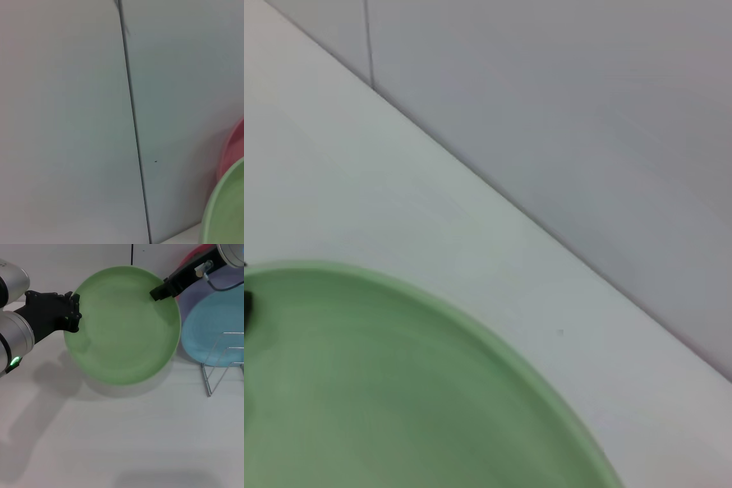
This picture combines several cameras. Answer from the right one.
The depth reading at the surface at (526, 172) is 45.8 centimetres.
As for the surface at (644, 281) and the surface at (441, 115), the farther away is the surface at (441, 115).
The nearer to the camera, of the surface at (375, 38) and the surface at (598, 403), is the surface at (598, 403).
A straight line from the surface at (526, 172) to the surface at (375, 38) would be 15.2 centimetres long.
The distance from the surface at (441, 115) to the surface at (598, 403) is 21.5 centimetres.
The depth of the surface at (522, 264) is 44.5 centimetres.
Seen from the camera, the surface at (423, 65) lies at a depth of 49.1 centimetres.
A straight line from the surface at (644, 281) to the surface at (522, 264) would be 6.9 centimetres long.
